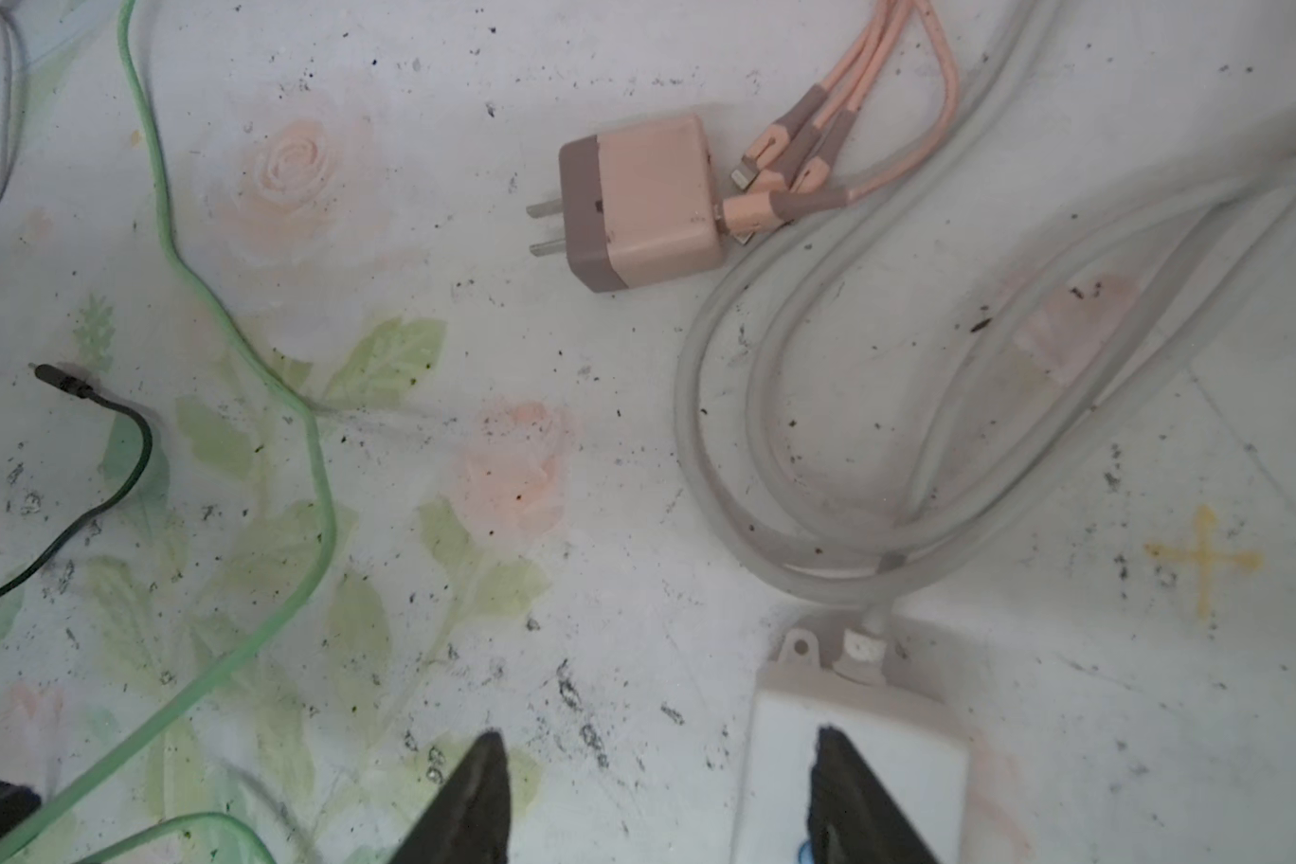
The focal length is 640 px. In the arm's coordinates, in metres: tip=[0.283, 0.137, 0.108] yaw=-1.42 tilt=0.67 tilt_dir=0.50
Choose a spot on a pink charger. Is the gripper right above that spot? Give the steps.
Pink charger: at (645, 205)
Spot straight below the gripper: (739, 634)
Error right in the image ≈ -0.021 m
Error up in the image ≈ 0.119 m
Image right, in the arm's axes = (cos(yaw), sin(yaw)) = (cos(-1.42), sin(-1.42)) = (0.150, -0.989)
Image up, in the arm's axes = (-sin(yaw), cos(yaw)) = (0.989, 0.150)
Move = error right · image right + error up · image up = -0.021 · (0.150, -0.989) + 0.119 · (0.989, 0.150) = (0.115, 0.039) m
Target = tip + move = (0.283, 0.137) + (0.115, 0.039) = (0.398, 0.176) m
Length of the move = √(0.115² + 0.039²) = 0.121 m
Lined up (within 0.02 m)? 0.121 ≥ 0.02, so no
